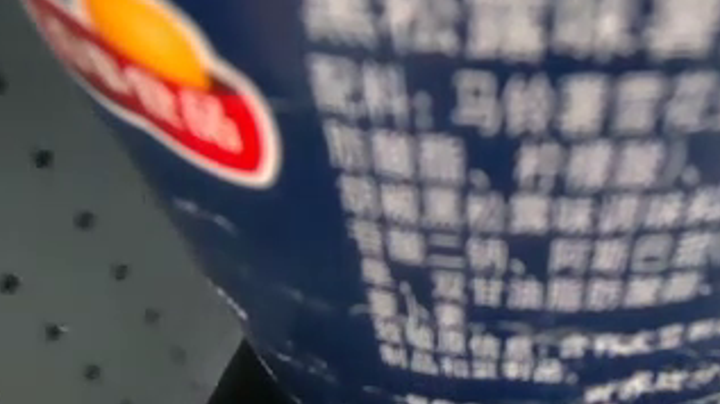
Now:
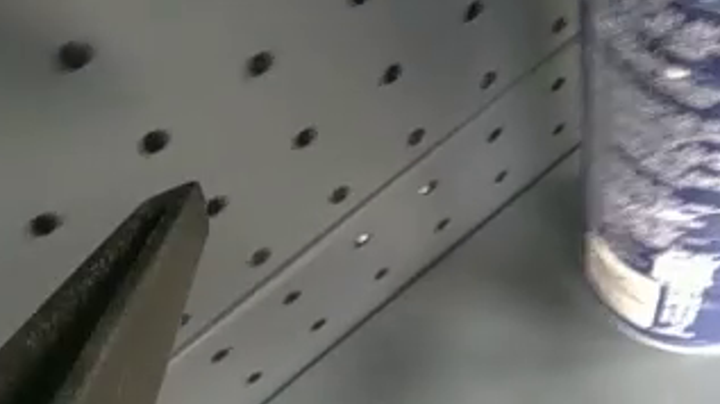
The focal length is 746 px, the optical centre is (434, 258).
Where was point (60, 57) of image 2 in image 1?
[2, 286]
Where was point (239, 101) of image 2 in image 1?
[109, 297]
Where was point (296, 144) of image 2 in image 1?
[145, 321]
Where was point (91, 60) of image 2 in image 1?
[20, 285]
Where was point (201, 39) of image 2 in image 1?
[85, 263]
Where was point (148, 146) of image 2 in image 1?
[49, 335]
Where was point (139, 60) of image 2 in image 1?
[48, 280]
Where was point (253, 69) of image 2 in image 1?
[117, 276]
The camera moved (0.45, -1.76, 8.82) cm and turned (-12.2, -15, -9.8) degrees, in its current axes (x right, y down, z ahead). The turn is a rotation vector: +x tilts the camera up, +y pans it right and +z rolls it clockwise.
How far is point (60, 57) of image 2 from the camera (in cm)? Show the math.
Match in image 1: (2, 286)
Lens distortion: small
With the camera's turn undone = (2, 286) rotated by (12.2, 15, 9.8) degrees = (240, 78)
Parallax in x = 240 - 60 = 180 px
Pixels from centre = 240 - 434 = -194 px
Depth = (focal length × move right - pixels from centre × move ahead) / parallax = (746 × 0.45 - (-194) × 8.82) / 180 = (335.7 - (-1711.08)) / 180 = 2046.78 / 180 = 11.4 cm
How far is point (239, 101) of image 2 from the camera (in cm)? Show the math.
Match in image 1: (109, 297)
Lens distortion: small
With the camera's turn undone = (109, 297) rotated by (12.2, 15, 9.8) degrees = (330, 103)
Parallax in x = 330 - 239 = 91 px
Pixels from centre = 330 - 434 = -104 px
Depth = (focal length × move right - pixels from centre × move ahead) / parallax = (746 × 0.45 - (-104) × 8.82) / 91 = (335.7 - (-917.28)) / 91 = 1252.98 / 91 = 13.8 cm
